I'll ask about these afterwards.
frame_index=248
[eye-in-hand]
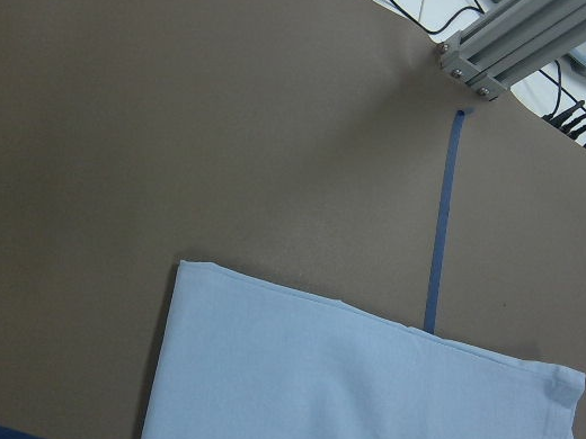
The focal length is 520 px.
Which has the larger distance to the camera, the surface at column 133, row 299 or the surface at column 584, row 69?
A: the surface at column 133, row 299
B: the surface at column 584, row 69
B

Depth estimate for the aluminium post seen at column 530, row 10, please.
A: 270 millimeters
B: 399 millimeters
B

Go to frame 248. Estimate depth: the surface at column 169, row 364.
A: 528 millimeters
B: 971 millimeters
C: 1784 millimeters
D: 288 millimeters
D

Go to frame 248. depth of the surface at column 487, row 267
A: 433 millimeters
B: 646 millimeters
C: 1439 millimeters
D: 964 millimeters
A

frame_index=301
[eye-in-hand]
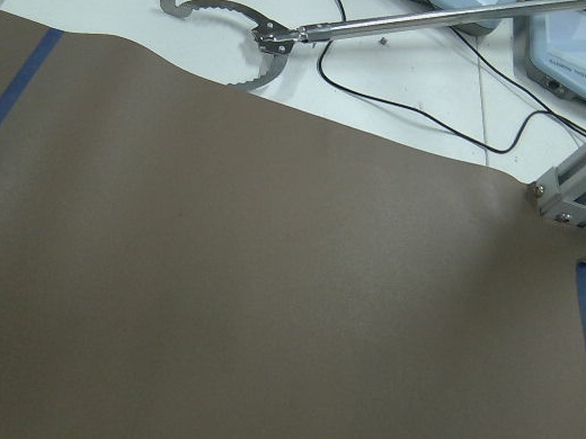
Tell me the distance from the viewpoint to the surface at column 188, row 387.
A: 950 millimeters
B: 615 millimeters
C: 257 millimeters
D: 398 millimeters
C

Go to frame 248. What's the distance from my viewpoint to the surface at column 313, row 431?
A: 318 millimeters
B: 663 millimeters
A

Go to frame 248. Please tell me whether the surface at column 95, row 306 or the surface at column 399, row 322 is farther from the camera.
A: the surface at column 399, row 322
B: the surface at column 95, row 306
A

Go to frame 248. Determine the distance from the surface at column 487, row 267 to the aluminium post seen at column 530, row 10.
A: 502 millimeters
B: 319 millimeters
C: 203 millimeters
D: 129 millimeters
C

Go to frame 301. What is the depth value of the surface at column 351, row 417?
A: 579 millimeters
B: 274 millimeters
B

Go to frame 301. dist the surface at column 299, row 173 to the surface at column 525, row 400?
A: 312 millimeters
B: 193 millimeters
B

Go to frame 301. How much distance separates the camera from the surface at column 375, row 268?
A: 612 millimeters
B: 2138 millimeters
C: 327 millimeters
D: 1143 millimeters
C

